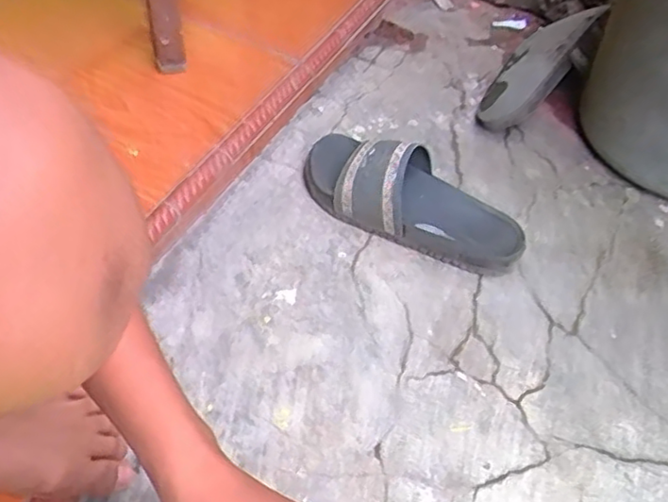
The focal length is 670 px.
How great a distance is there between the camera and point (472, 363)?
2.175ft

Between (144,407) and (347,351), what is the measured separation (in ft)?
1.077

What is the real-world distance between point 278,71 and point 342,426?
21.05 inches

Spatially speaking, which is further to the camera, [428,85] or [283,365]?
[428,85]

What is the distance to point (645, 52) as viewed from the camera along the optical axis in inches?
23.82

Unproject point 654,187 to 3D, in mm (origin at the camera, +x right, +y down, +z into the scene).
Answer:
(379, -75, 789)

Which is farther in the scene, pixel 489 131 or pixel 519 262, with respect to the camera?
pixel 489 131

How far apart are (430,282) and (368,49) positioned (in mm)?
434

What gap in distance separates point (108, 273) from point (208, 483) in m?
0.198

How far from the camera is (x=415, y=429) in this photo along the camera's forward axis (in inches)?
24.16

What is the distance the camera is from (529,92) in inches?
33.28

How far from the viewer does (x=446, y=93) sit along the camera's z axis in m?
0.940

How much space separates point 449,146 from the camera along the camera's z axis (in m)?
0.857

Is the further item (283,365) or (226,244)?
(226,244)

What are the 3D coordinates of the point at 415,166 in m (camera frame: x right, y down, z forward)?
(0.094, -0.098, 0.772)

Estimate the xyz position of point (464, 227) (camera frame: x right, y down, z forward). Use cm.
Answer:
(14.4, -2.5, 73.4)

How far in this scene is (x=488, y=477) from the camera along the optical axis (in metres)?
0.587

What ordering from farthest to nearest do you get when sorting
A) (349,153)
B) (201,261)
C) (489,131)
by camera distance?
(489,131) > (349,153) > (201,261)

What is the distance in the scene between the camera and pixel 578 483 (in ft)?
1.928

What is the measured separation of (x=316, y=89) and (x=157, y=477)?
0.678 meters

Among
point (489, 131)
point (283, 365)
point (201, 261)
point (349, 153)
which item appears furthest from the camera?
point (489, 131)

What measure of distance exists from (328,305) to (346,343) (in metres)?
0.050

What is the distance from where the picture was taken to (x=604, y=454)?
607mm
